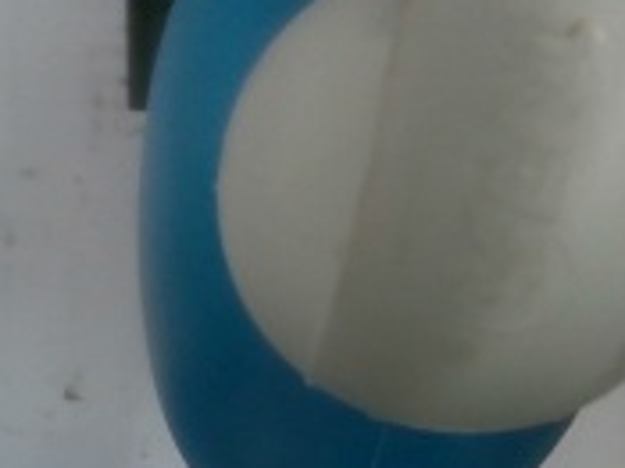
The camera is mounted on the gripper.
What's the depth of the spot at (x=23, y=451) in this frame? 348 millimetres
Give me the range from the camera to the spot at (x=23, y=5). 328 millimetres
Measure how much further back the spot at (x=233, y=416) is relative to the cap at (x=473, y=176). 39 millimetres
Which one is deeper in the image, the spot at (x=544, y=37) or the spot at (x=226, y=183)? the spot at (x=226, y=183)
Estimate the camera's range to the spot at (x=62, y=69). 333 millimetres
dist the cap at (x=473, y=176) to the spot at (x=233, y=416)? 50 millimetres
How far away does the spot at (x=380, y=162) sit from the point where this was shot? 63 millimetres
